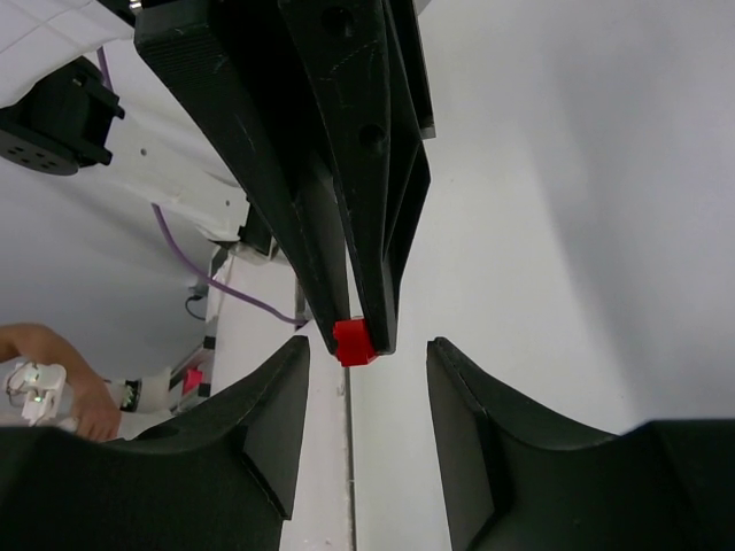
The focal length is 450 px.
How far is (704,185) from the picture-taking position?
0.28 m

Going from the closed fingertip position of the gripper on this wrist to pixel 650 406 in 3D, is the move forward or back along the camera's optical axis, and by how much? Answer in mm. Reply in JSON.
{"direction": "forward", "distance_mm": 128}

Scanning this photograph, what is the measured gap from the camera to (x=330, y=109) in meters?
0.12

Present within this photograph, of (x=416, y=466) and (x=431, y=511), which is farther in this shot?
(x=416, y=466)

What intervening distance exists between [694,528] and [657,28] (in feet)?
1.34

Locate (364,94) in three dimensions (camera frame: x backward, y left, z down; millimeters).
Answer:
(-118, 3, -49)

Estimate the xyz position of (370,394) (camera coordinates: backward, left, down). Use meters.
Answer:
(-0.512, 0.006, 0.128)

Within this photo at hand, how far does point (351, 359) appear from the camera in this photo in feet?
0.52

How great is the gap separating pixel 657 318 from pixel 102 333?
1.54 meters

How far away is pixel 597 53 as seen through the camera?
1.217 feet

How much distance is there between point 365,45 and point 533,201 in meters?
0.31

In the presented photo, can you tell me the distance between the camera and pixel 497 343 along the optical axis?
38.5cm

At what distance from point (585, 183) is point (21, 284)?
4.664 feet

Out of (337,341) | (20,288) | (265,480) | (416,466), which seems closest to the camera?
(265,480)

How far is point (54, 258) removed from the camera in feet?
3.90

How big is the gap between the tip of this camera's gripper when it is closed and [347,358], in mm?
12

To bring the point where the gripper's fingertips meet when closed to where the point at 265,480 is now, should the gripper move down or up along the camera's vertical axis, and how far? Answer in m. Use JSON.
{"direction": "down", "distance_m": 0.017}

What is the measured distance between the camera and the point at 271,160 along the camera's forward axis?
13.3 centimetres

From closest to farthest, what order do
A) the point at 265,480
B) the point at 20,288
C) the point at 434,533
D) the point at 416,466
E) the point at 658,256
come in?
the point at 265,480
the point at 658,256
the point at 434,533
the point at 416,466
the point at 20,288

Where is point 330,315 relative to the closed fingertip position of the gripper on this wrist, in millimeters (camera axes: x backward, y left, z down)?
(-9, 13, -10)

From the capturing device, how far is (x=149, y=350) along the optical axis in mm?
1524

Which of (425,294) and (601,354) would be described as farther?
(425,294)

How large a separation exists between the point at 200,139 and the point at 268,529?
3.123 ft

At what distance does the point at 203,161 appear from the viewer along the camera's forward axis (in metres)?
0.95

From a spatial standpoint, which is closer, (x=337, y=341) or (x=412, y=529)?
(x=337, y=341)

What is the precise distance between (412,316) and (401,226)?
1.024ft

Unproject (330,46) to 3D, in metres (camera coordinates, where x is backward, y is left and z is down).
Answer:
(-0.109, 0.011, -0.057)
